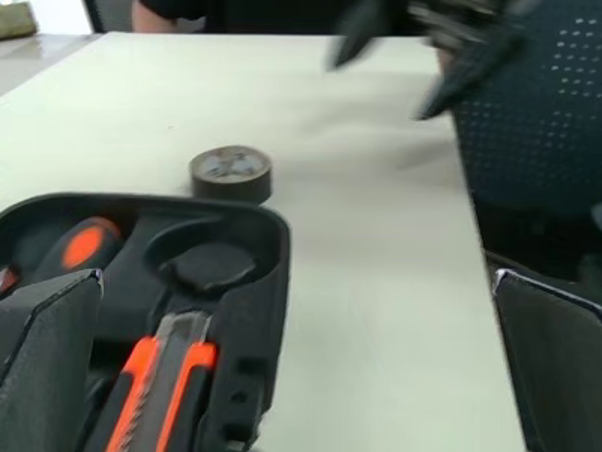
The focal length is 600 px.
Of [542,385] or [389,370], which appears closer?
[542,385]

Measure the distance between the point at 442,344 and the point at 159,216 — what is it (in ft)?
0.448

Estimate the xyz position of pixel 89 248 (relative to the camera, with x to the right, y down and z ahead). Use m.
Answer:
(-0.091, 0.010, 0.247)

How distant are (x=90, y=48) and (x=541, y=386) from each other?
636mm

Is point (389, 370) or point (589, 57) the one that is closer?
point (389, 370)

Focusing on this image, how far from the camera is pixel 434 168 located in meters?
0.362

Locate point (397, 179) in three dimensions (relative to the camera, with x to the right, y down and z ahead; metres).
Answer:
(0.054, -0.026, 0.350)

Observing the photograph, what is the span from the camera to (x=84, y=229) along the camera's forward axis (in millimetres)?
261

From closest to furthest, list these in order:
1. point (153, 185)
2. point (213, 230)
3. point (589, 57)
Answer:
point (213, 230) → point (153, 185) → point (589, 57)

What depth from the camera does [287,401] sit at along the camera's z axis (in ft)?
0.666

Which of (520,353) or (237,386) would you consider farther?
(237,386)

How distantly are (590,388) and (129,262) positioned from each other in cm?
19.6

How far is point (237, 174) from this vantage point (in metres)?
0.336

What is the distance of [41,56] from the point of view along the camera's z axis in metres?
0.602

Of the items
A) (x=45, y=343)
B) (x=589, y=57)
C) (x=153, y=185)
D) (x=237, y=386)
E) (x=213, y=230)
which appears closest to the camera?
(x=45, y=343)

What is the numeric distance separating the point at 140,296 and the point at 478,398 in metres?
0.128

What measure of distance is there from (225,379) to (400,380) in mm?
65

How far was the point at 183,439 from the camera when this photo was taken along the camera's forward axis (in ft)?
0.561

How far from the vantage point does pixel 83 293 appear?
0.092 meters

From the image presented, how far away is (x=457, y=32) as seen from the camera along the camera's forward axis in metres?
0.359

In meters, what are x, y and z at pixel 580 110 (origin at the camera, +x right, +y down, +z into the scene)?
(0.422, -0.175, 0.947)

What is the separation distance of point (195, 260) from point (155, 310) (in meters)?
0.039

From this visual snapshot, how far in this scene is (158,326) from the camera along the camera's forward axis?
0.215 meters
